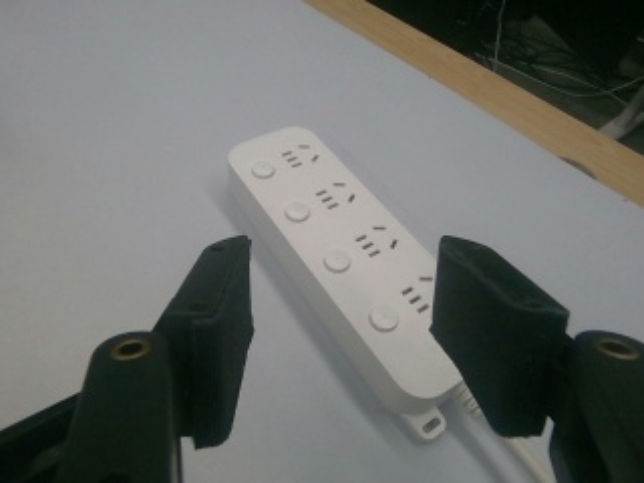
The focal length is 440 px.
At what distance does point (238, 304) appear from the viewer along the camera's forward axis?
8.5 centimetres

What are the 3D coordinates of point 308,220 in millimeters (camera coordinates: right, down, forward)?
(-8, -13, 261)

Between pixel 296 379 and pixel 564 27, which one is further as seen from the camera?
pixel 564 27

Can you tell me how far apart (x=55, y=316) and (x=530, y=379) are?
24.8 cm

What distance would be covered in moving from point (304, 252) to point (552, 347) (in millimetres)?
180

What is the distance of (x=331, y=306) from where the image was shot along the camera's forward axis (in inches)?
9.24

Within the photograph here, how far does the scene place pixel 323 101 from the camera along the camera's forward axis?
388mm

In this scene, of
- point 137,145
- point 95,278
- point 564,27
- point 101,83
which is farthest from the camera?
point 564,27

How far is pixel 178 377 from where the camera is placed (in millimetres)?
70

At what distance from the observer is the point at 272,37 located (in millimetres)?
446

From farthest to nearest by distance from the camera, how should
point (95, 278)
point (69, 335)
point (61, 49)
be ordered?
1. point (61, 49)
2. point (95, 278)
3. point (69, 335)

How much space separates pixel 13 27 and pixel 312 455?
47.8 centimetres

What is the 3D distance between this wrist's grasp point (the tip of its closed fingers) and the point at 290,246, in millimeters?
138

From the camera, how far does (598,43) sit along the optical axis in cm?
164.2

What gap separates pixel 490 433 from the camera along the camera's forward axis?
9.06 inches

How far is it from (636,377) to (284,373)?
19.2 cm

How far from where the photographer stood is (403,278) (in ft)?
0.798

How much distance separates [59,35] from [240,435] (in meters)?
0.418

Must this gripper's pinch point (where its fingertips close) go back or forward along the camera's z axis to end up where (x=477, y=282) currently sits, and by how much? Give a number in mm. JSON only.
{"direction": "back", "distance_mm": 29}

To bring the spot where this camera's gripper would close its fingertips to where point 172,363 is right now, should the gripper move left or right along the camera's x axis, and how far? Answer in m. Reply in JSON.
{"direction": "left", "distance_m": 0.026}

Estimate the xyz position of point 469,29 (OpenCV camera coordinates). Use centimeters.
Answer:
(60.4, -87.4, 183.0)

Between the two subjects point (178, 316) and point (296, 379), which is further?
point (296, 379)

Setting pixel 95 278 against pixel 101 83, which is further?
pixel 101 83

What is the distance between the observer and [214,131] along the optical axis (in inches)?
13.71

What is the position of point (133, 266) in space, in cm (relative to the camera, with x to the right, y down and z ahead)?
(-11.7, 1.6, 26.4)

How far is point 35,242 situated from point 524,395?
11.38 inches

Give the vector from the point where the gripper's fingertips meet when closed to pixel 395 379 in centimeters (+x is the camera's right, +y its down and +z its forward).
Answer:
(3.2, 5.8, 9.5)
